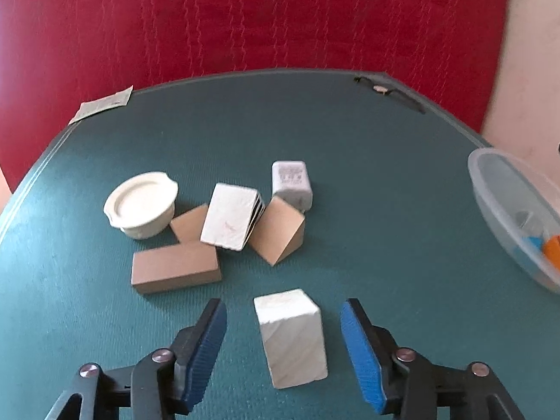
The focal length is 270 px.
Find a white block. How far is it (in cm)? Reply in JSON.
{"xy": [291, 339], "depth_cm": 11.6}
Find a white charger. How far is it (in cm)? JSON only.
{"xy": [291, 182], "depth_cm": 19.9}
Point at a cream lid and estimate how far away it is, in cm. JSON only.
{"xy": [142, 203], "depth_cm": 18.5}
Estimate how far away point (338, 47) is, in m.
0.522
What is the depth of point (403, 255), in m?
0.182
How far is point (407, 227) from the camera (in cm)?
20.1
